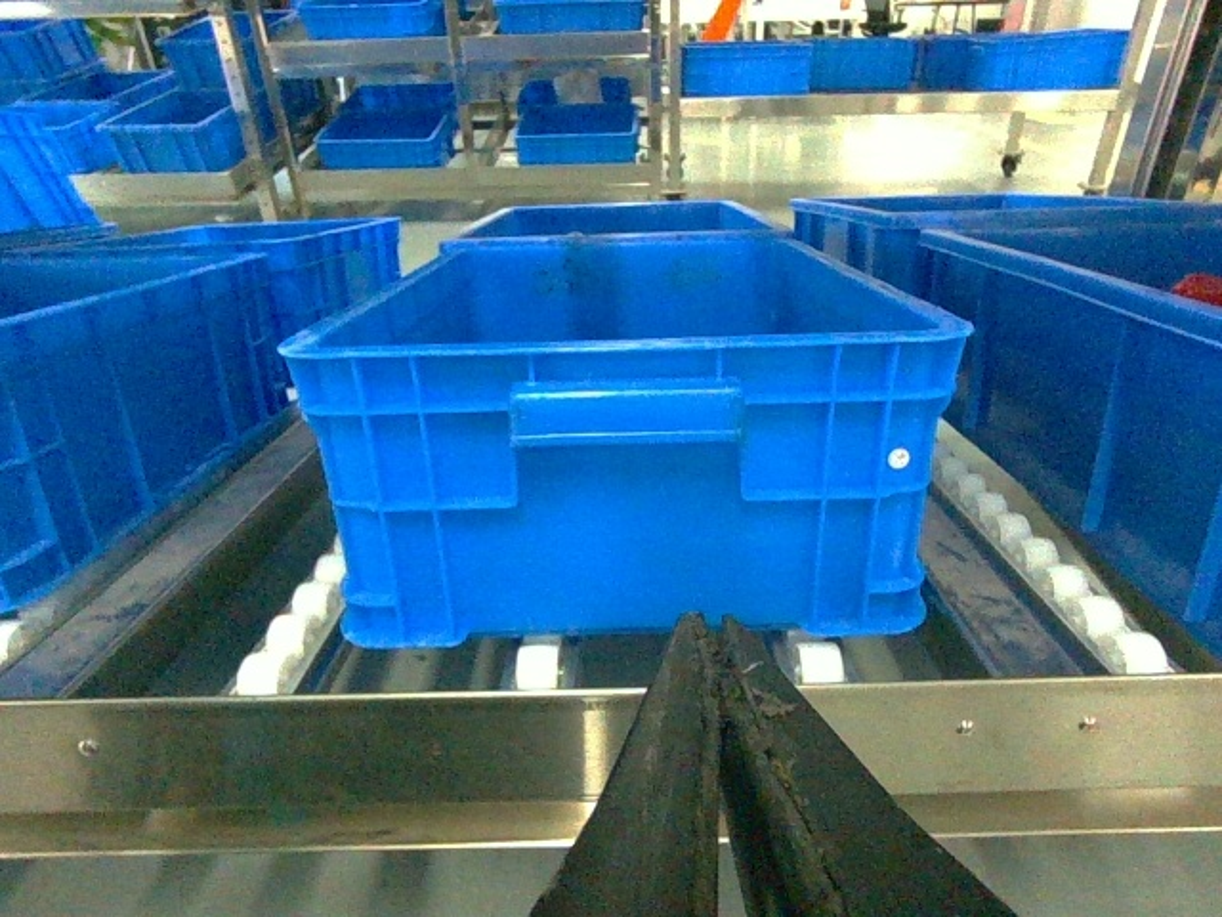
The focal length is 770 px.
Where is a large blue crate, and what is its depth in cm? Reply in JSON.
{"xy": [583, 434], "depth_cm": 33.7}
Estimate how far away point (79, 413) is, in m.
0.483
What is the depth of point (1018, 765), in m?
0.368
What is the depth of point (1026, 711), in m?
0.353
